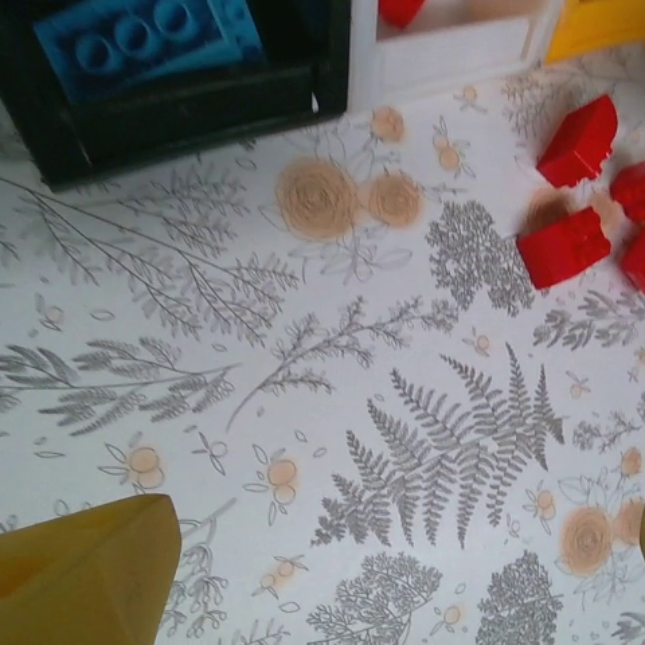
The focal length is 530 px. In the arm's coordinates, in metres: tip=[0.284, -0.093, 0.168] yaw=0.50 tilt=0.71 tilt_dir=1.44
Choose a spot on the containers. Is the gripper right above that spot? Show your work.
Containers: at (167, 114)
Going straight down, the gripper lands at: (252, 435)
Gap right in the image ≈ -0.040 m
Gap up in the image ≈ 0.120 m
Image right, in the arm's axes = (cos(yaw), sin(yaw)) = (cos(0.50), sin(0.50)) = (0.878, 0.479)
Image up, in the arm's axes = (-sin(yaw), cos(yaw)) = (-0.479, 0.878)
Move = gap right × image right + gap up × image up = -0.040 × (0.878, 0.479) + 0.120 × (-0.479, 0.878) = (-0.093, 0.086) m
Target = tip + move = (0.284, -0.093) + (-0.093, 0.086) = (0.191, -0.007) m
Length of the move = √((-0.093)² + 0.086²) = 0.127 m
Lined up (within 0.02 m)? 0.127 ≥ 0.02, so no
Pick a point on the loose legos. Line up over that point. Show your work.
Loose legos: at (565, 247)
Going straight down, the gripper lands at: (252, 435)
Gap right in the image ≈ 0.166 m
Gap up in the image ≈ 0.095 m
Image right, in the arm's axes = (cos(yaw), sin(yaw)) = (cos(0.50), sin(0.50)) = (0.878, 0.479)
Image up, in the arm's axes = (-sin(yaw), cos(yaw)) = (-0.479, 0.878)
Move = gap right × image right + gap up × image up = 0.166 × (0.878, 0.479) + 0.095 × (-0.479, 0.878) = (0.100, 0.163) m
Target = tip + move = (0.284, -0.093) + (0.100, 0.163) = (0.384, 0.070) m
Length of the move = √(0.100² + 0.163²) = 0.191 m
Already lined up (within 0.02 m)? 0.191 ≥ 0.02, so no
